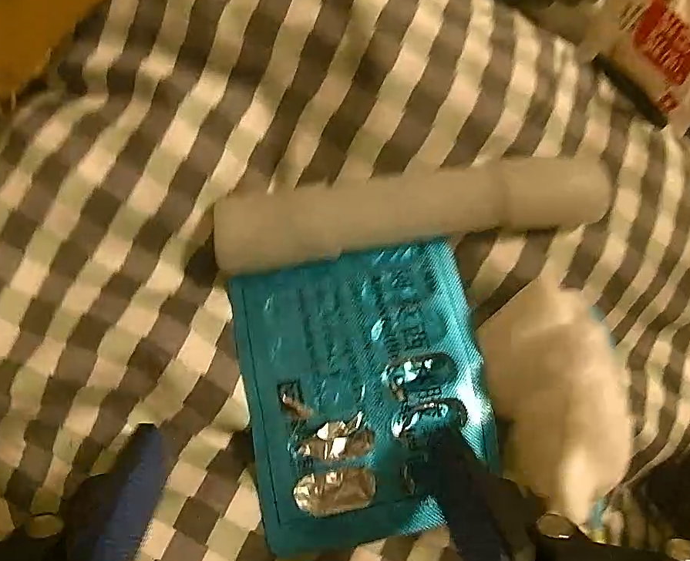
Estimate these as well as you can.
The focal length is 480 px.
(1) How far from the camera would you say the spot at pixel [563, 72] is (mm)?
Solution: The camera is 141 mm from the spot at pixel [563, 72].
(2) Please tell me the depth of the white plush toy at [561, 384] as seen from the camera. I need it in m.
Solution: I'd say 0.108 m.
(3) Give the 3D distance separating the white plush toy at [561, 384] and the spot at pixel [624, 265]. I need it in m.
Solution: ~0.065 m
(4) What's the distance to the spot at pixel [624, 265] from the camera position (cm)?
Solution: About 14.5 cm.
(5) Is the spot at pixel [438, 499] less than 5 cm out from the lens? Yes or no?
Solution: No
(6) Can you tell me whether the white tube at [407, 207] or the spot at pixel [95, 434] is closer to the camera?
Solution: Should be the spot at pixel [95, 434].
